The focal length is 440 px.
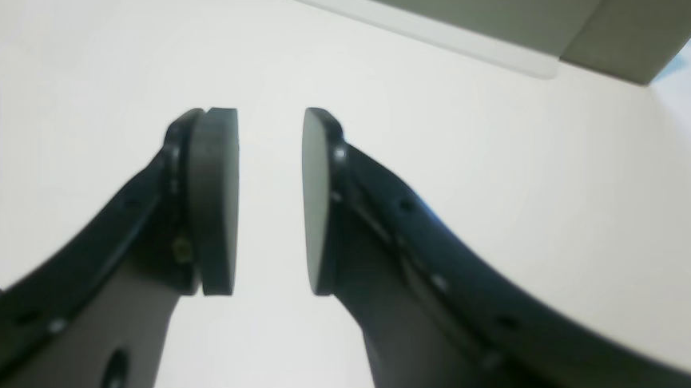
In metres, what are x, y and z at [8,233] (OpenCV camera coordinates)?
(-0.214, 0.026, 0.255)

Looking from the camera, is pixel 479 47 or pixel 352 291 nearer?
pixel 352 291

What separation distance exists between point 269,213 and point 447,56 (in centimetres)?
32.2

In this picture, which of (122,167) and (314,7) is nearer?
(122,167)

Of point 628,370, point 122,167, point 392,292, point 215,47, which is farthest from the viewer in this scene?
point 215,47

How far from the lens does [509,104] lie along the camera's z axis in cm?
48.2

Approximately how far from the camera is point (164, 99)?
36.5 cm

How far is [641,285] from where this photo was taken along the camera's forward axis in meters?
0.361

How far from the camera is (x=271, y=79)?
0.419 metres

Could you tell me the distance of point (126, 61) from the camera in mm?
386

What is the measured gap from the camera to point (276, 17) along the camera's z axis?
49.8 cm

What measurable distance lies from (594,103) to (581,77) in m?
0.053

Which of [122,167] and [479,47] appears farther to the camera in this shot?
[479,47]

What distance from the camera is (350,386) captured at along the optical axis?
260 millimetres

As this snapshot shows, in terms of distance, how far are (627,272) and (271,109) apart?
31.4cm

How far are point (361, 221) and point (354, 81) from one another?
1.262ft

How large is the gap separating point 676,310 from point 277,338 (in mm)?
293

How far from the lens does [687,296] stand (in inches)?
14.42

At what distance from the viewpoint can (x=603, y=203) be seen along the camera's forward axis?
415 mm

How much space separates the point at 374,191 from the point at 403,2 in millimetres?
517

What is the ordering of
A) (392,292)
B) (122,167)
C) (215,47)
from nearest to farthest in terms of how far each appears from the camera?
(392,292) < (122,167) < (215,47)

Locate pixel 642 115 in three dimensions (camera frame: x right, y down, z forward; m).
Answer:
(0.331, -0.090, 0.529)

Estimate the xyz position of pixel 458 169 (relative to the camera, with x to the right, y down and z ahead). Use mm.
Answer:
(97, -22, 398)
